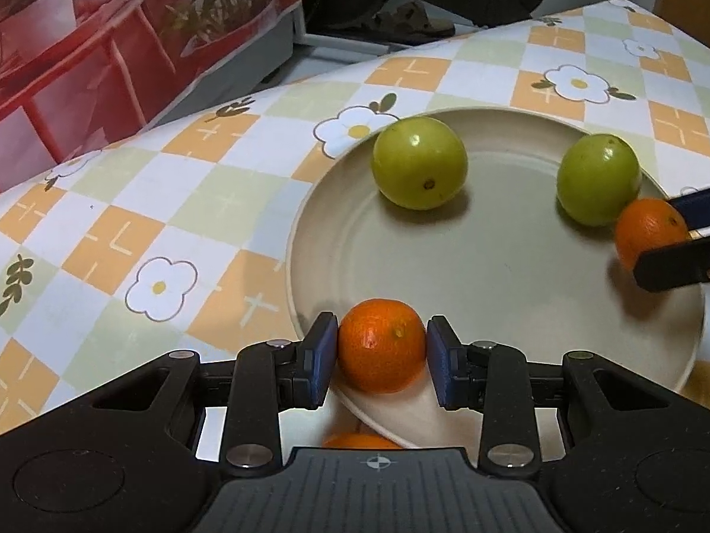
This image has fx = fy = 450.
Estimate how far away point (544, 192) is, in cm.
23.6
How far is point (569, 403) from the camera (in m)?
0.08
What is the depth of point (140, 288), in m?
0.21
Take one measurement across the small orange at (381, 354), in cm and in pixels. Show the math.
Physical size ~ 3.7 cm
Endpoints: (381, 298), (381, 394)
Apparent size = 394 - 298 = 96 px
